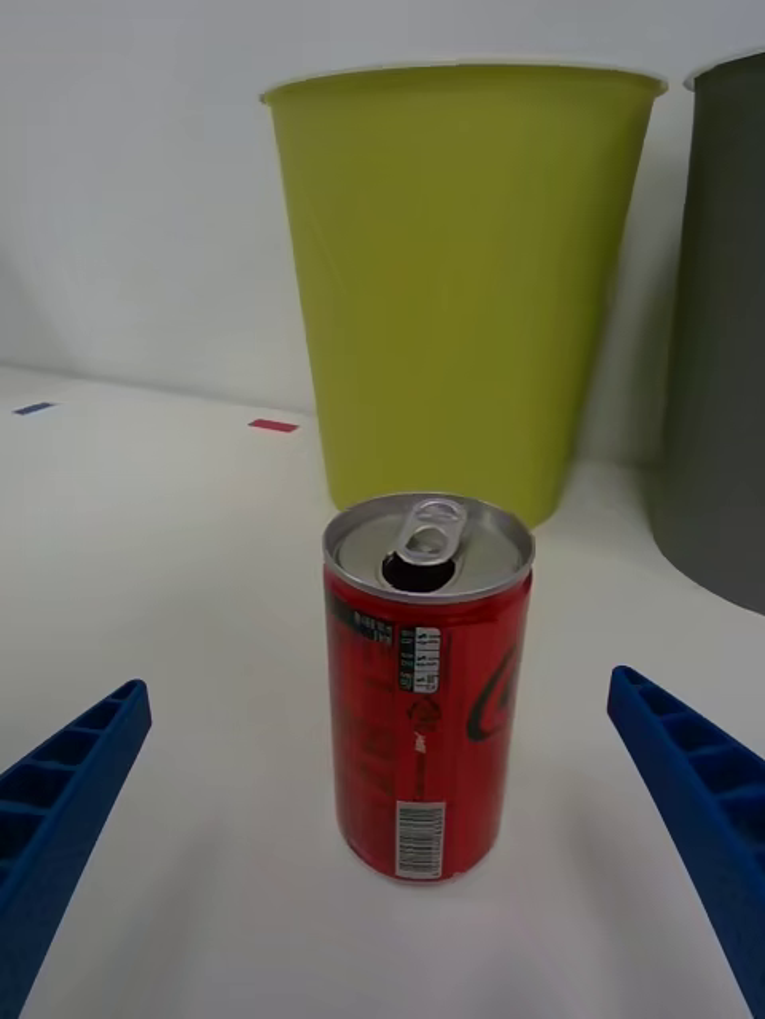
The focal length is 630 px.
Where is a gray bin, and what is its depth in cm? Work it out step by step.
Location: (708, 507)
Opposite edges: (708, 70), (708, 588)
Size in pixels = 588 - 70 = 518 px
Actual size ≈ 23.1 cm
Distance from the camera = focal length * actual size / size in pixels = 630 * 23.1 / 518 = 28.1 cm
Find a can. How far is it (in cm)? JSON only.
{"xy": [426, 624], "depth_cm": 13.5}
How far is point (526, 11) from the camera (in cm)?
36.8
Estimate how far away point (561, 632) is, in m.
0.289
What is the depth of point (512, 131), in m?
0.254
